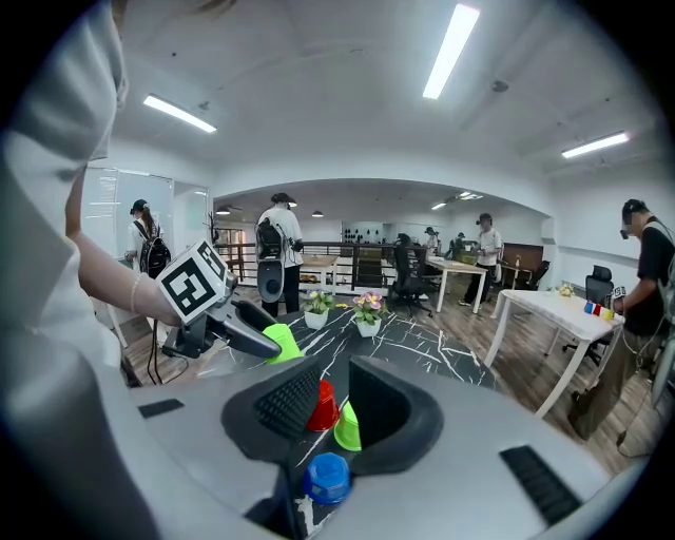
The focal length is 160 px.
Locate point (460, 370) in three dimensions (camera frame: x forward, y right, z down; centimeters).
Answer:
(33.3, 33.8, 25.6)

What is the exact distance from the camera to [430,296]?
2.799 metres

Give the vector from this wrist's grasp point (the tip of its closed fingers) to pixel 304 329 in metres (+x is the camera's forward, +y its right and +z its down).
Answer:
(0.453, -0.111, 0.139)

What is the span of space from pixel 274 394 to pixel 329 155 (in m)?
3.063

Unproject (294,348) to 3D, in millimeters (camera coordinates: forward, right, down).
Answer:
(252, -71, 121)

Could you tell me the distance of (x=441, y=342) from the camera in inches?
18.38

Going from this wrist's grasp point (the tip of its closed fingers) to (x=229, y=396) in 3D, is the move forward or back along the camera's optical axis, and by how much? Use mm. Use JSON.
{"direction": "back", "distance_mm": 58}

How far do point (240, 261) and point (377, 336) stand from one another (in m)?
3.849

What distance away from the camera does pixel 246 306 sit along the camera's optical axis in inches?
9.90

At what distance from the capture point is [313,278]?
3261 millimetres

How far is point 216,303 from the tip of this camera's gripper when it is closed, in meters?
0.166

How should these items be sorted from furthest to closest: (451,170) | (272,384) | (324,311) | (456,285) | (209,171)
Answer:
(456,285) > (209,171) > (451,170) > (324,311) > (272,384)

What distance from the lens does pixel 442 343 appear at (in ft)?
1.514

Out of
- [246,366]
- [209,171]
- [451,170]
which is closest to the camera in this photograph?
[246,366]

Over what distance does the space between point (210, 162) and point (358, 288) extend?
13.775 ft

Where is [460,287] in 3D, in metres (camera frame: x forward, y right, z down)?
(3.405, 3.089, 0.259)

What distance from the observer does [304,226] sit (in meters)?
4.728

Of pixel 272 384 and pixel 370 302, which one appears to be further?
pixel 370 302

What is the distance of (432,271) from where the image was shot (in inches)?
108.19

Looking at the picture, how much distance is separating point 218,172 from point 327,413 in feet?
13.983

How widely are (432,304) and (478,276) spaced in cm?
92.0

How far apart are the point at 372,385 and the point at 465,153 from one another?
3688mm

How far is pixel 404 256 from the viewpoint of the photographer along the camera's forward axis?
2.055 metres

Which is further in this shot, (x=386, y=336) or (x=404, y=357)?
(x=386, y=336)

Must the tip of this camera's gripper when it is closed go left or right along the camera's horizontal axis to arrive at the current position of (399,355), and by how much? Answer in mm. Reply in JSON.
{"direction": "right", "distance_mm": 190}

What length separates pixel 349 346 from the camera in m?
0.472
